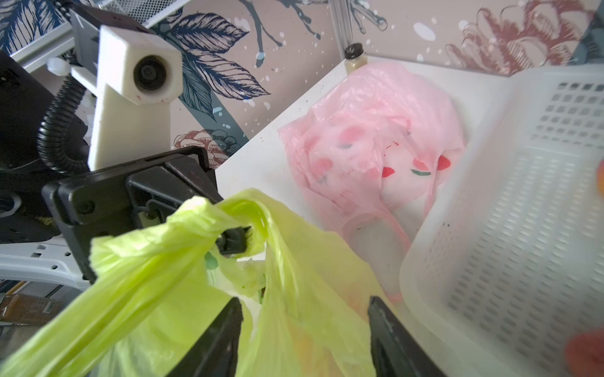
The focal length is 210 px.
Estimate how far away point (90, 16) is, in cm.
10.7
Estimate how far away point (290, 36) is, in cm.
64.0
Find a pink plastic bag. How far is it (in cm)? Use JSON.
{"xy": [374, 147], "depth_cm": 44.8}
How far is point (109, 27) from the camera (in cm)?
10.6
